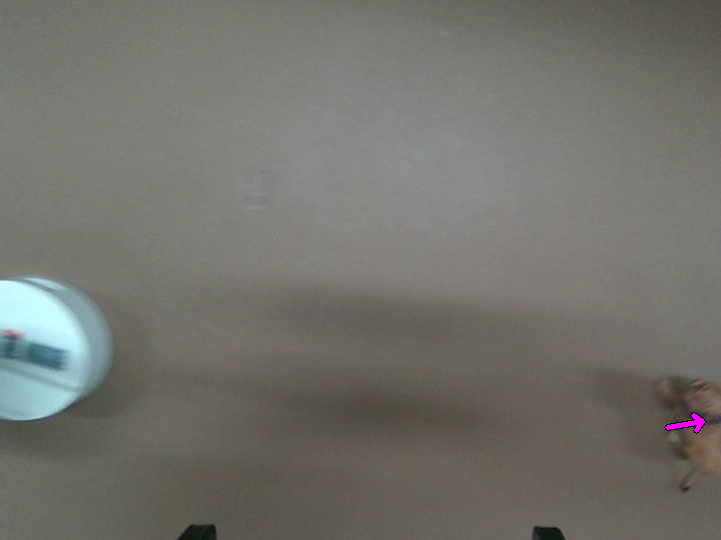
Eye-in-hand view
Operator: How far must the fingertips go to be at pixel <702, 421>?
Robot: approx. 36 cm
